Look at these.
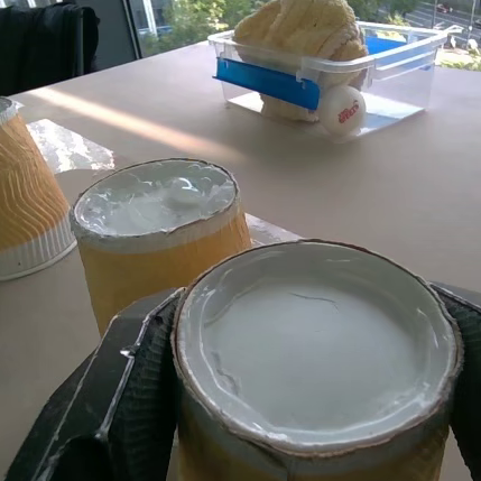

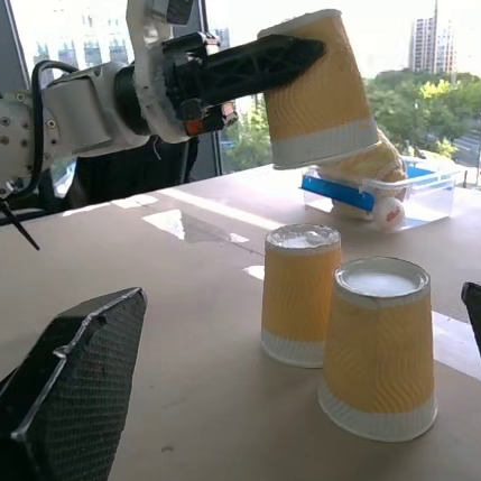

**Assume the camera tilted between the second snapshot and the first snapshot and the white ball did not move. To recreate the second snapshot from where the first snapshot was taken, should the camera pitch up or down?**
up

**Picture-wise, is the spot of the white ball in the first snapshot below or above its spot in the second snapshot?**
above

